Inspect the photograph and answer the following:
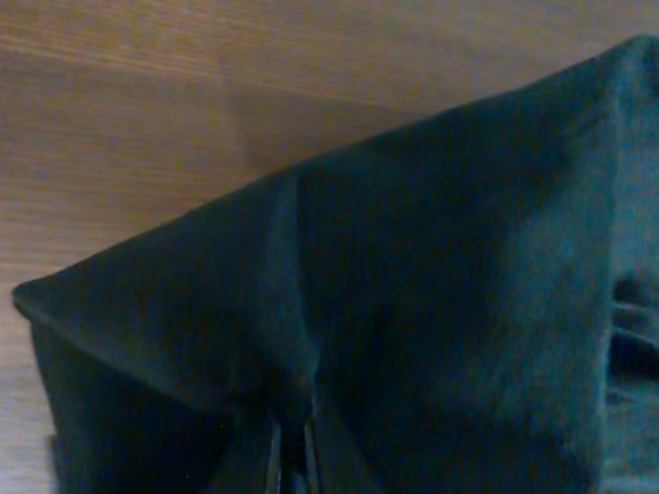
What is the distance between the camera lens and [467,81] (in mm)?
275

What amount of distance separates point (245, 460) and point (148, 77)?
199mm

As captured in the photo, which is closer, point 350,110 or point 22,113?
point 22,113

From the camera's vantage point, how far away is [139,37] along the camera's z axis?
0.203 meters

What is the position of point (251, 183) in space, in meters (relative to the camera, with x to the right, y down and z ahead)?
(-0.040, -0.032, 0.225)

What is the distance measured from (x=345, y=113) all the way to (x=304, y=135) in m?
0.027

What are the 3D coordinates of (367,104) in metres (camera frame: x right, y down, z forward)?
(0.021, -0.080, 0.253)

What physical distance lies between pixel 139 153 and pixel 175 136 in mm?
19

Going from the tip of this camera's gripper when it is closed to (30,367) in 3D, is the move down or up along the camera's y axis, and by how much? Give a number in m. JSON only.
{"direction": "down", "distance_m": 0.025}

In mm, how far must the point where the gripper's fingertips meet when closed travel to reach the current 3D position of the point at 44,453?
195

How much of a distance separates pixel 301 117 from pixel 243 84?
0.114ft

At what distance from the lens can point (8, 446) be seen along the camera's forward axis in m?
0.208

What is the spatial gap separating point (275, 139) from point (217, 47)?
5.3 cm

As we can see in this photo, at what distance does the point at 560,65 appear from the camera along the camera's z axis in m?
0.300

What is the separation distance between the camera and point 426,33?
0.260 meters

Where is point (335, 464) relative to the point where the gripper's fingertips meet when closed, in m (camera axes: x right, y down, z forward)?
(0.009, -0.004, -0.034)

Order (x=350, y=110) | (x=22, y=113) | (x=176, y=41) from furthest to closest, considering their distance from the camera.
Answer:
(x=350, y=110), (x=176, y=41), (x=22, y=113)

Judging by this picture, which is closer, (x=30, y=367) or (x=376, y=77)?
(x=30, y=367)

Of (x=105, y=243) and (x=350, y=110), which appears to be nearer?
(x=105, y=243)

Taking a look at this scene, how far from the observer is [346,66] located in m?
0.244

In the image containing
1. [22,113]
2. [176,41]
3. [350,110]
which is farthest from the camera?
[350,110]

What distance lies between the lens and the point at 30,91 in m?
0.190

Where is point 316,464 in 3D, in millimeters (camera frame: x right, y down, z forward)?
(-2, 30, 61)

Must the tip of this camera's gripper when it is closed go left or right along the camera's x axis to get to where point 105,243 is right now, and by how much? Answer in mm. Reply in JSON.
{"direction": "left", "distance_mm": 103}

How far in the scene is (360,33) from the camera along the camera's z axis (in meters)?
0.245

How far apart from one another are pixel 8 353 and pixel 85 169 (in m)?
0.096

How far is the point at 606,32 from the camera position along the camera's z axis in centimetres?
31.0
